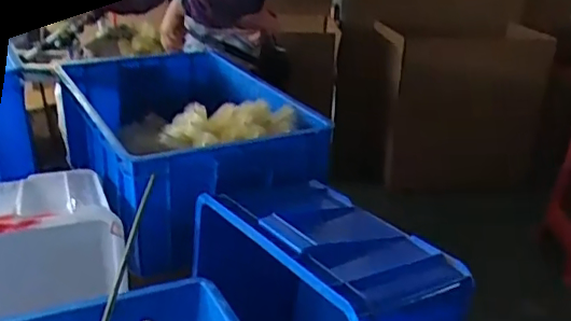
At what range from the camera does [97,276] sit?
897mm

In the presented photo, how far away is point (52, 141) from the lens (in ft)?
5.65

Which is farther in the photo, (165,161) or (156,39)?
(156,39)

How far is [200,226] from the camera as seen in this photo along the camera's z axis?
0.95m

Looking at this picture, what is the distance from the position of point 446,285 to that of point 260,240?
0.874 feet

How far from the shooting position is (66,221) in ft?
2.93

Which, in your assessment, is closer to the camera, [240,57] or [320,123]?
[320,123]

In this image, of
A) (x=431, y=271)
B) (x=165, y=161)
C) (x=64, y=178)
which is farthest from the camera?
(x=64, y=178)

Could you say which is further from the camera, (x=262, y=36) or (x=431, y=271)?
(x=262, y=36)

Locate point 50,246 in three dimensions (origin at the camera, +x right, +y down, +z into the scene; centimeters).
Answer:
(-34.3, 12.5, 88.1)

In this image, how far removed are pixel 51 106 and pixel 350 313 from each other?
49.72 inches

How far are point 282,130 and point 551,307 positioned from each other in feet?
3.31

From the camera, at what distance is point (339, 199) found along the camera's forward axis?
3.337 ft

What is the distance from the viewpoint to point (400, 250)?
88.1 cm

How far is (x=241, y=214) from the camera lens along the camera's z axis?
0.93 meters

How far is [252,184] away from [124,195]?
21.3cm

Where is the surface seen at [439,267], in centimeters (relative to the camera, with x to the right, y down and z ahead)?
(21.8, 15.2, 85.7)

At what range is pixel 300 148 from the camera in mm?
1074

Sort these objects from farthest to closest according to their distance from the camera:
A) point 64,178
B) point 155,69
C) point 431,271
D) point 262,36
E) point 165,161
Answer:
1. point 262,36
2. point 155,69
3. point 64,178
4. point 165,161
5. point 431,271

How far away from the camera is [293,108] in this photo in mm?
1146

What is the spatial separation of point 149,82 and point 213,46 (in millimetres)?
265

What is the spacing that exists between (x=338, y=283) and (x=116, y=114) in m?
0.80

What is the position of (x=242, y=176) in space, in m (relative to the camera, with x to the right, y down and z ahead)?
(-0.072, 0.026, 1.016)
